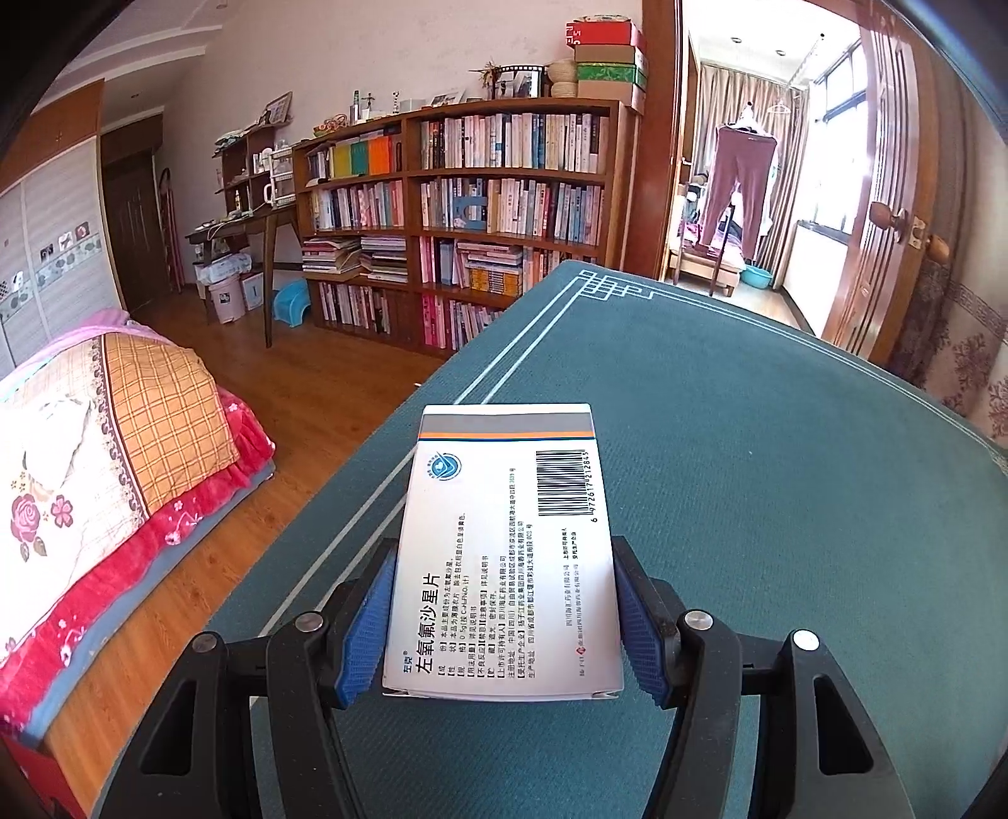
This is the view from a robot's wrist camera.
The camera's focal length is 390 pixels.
Tell me if the medicine box would slide into a 0.04 m opening without touching the sides.
no
Find the depth of the green counter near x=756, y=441.
roughly 0.212 m
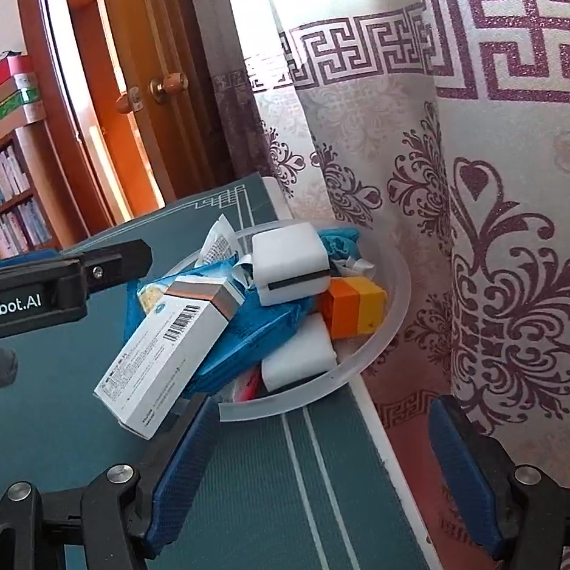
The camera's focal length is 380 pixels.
Tell me if the orange carton would slide into a 0.1 m opening without touching the sides.
yes
Find the depth of the green counter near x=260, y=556.
roughly 0.161 m
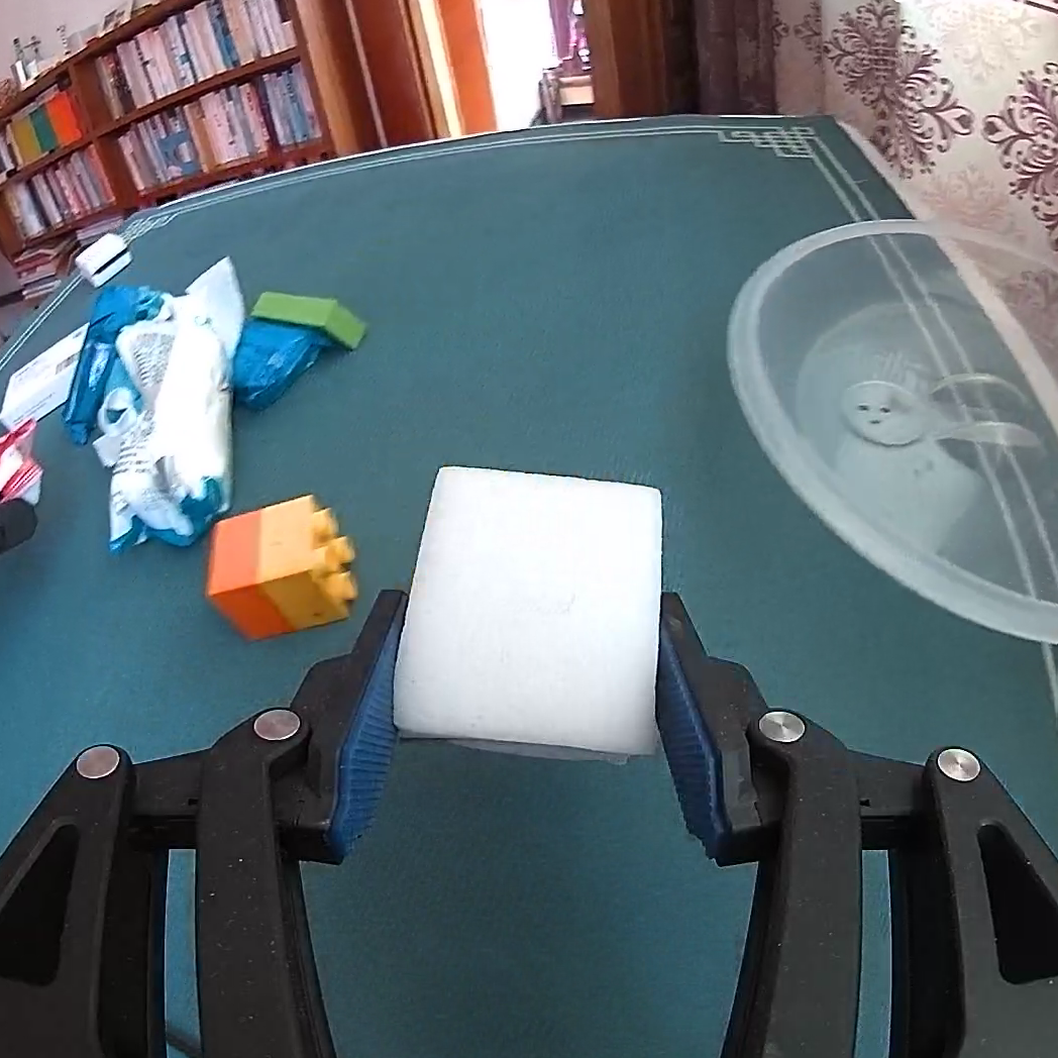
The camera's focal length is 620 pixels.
Tell me if the white sponge would slide into a 0.02 m opening without touching the sides.
no
Find the depth of the white sponge.
roughly 0.103 m
